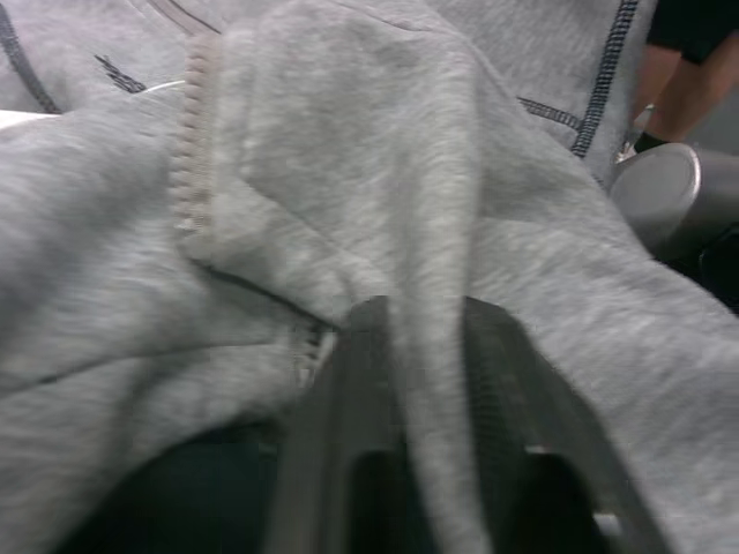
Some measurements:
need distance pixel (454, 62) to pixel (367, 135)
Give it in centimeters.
~3.2 centimeters
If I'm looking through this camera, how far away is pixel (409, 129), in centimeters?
~11.7 centimeters
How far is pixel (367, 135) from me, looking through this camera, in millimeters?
~118 millimeters
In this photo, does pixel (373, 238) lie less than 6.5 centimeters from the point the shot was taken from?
no
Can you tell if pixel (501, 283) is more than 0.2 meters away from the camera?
no
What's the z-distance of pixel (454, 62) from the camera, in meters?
~0.122 meters
